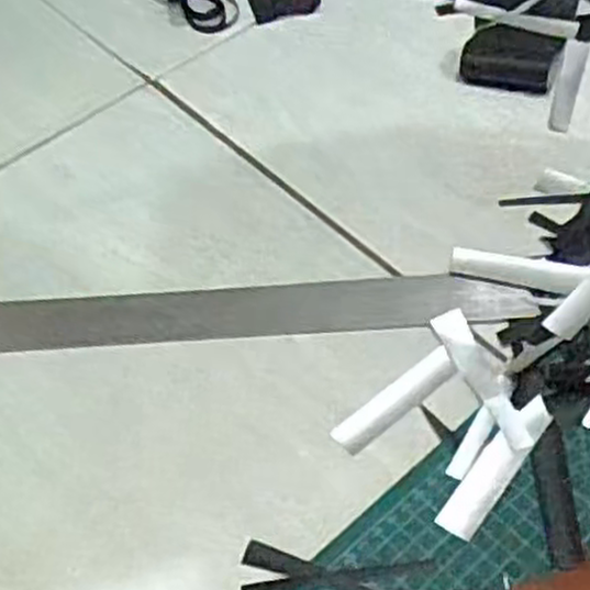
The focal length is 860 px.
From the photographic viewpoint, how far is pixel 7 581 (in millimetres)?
440

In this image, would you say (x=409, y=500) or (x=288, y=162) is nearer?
(x=409, y=500)

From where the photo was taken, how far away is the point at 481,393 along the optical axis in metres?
0.476

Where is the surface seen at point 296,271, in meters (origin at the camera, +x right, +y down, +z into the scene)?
(0.001, -0.014, 0.545)

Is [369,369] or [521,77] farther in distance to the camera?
[521,77]

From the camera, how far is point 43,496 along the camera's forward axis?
0.471m

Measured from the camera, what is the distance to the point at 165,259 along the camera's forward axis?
56.0 centimetres

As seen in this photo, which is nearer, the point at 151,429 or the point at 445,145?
the point at 151,429

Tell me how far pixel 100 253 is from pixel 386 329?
19.4cm

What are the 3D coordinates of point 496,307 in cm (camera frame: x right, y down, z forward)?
(12.2, 0.7, 51.1)

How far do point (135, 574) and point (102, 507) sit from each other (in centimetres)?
4.5

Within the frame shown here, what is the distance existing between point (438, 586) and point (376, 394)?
11.7 centimetres

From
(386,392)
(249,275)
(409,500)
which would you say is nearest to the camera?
(409,500)

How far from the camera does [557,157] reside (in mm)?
584

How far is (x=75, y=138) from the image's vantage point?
63.6 cm

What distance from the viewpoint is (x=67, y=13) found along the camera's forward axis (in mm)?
725

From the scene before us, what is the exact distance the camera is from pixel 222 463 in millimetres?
473

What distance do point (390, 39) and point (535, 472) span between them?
0.383m

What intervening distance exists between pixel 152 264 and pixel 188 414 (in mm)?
112

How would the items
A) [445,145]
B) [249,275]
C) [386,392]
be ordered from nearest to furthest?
[386,392], [249,275], [445,145]

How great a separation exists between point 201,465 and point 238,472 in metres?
0.023

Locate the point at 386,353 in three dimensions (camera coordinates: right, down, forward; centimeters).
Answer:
(5.4, 3.5, 50.3)

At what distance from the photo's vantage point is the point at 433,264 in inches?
21.10
